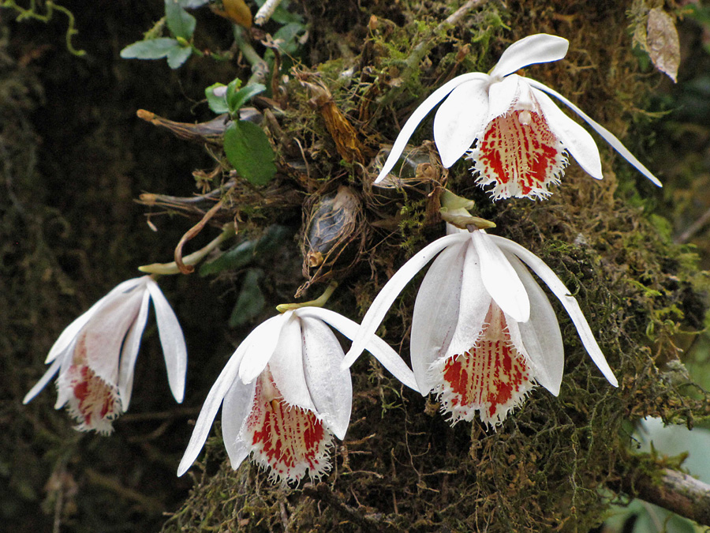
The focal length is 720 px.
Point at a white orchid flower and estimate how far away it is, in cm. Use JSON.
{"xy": [512, 125], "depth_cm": 19.0}
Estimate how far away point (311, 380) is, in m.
0.188
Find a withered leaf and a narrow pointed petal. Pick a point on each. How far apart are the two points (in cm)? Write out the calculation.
Withered leaf: at (663, 43), depth ≈ 23.8 cm
Narrow pointed petal: at (564, 300), depth ≈ 18.5 cm
Gap across the image ≈ 9.5 cm
Depth gap = 23.8 - 18.5 = 5.3 cm
Distance = √(gap across the image² + depth gap²) = √(9.5² + 5.3²) = 10.9 cm
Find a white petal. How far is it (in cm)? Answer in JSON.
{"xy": [436, 312], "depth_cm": 19.0}
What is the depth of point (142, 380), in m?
0.307
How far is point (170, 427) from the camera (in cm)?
31.0
